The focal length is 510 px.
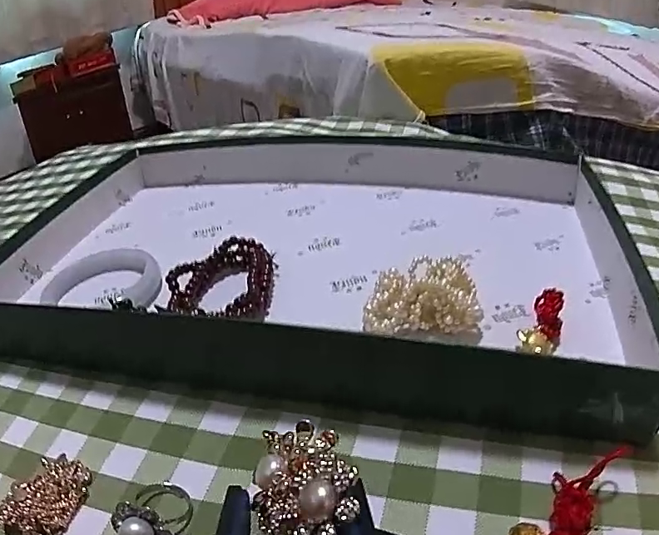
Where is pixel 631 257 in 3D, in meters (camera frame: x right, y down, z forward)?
(0.135, -0.011, 0.201)

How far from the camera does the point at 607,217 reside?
24.3 cm

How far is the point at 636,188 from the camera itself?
1.121ft

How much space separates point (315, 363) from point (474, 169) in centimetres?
21.1

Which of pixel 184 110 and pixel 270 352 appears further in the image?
pixel 184 110

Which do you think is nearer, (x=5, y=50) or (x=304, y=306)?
(x=304, y=306)

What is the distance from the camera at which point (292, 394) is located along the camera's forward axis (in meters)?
0.181

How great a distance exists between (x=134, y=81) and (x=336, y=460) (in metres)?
2.475

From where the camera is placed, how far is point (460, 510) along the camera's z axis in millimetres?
138

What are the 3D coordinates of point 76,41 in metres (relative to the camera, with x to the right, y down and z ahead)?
(-1.036, -1.033, 1.854)

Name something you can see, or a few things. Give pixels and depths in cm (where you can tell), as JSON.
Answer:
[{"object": "pearl ring", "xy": [151, 525]}, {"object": "nightstand", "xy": [71, 105], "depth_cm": 187.0}, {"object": "white bangle", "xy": [109, 281]}, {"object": "green tray", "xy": [309, 359], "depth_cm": 16.7}, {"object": "bed", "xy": [433, 55], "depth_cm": 54.3}, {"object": "dark red bead bracelet", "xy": [230, 284]}]

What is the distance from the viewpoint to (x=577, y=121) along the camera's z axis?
0.646 meters

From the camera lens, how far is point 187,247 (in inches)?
11.51

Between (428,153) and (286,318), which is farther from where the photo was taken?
(428,153)

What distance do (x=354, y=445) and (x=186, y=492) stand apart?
58mm

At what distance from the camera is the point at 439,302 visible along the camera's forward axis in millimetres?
202

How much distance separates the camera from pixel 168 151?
0.377 meters

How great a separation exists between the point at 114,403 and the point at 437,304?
136mm
